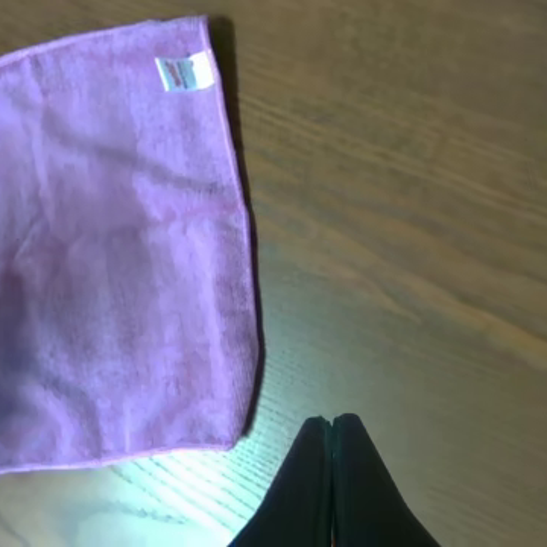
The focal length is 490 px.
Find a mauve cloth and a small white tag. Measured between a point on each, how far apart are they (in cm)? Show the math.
Mauve cloth: pixel (41, 173), depth: about 34.8 cm
Small white tag: pixel (186, 73), depth: about 32.5 cm
Gap across the image: about 12.5 cm
Depth gap = 34.8 - 32.5 = 2.3 cm
Distance = sqrt(gap across the image^2 + depth gap^2) = sqrt(12.5^2 + 2.3^2) = 12.7 cm
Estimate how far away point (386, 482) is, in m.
0.07
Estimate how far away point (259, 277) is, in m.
0.31
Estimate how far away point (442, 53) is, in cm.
29.4
